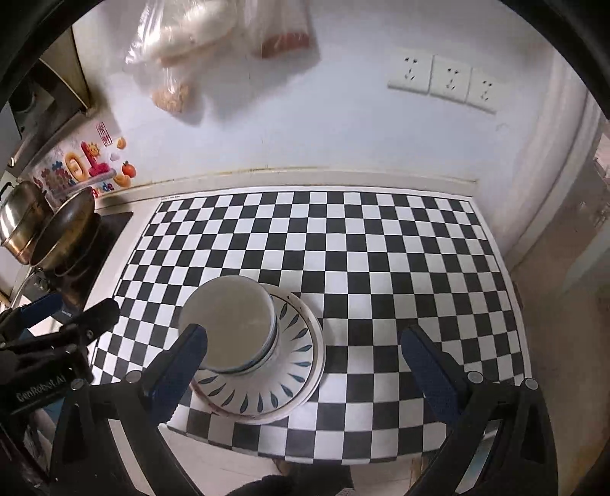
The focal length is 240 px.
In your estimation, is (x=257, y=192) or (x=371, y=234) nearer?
(x=371, y=234)

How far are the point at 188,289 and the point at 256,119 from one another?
40.0cm

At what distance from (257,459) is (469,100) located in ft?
2.638

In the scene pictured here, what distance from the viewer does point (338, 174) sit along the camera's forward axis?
22.22 inches

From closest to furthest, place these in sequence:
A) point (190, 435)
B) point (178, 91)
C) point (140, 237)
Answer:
point (190, 435) → point (178, 91) → point (140, 237)

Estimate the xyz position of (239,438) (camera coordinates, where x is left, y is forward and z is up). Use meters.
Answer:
(0.096, 0.267, -0.263)

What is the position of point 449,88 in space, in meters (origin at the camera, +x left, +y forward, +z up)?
(-0.320, 0.342, 0.377)

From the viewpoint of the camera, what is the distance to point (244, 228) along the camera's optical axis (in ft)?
1.665

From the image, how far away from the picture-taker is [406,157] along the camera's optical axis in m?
0.516

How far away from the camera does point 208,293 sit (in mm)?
254

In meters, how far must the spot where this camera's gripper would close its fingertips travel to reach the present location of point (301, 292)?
0.282

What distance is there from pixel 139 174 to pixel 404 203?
78.4 centimetres

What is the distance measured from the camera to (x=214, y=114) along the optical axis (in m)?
0.449

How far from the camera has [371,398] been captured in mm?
297

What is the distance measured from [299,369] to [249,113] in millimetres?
520

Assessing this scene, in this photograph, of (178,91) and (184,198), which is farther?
(184,198)

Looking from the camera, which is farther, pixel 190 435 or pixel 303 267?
pixel 303 267

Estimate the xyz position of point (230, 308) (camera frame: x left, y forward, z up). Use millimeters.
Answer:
(81, 246, -53)

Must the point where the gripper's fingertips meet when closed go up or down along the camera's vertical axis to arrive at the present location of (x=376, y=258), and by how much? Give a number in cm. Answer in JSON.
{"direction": "up", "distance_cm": 4.0}

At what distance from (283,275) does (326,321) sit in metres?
0.117

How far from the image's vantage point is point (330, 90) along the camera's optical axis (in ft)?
1.317

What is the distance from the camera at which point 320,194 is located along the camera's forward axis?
561 millimetres

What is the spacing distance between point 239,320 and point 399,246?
0.353 metres

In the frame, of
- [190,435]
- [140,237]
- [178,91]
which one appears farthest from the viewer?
[140,237]

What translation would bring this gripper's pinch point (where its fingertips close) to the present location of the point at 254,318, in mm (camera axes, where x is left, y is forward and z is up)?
(53, 110, -25)

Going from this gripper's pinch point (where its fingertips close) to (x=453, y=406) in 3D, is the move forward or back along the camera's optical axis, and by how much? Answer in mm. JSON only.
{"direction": "back", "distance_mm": 66}

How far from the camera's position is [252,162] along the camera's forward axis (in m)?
0.565
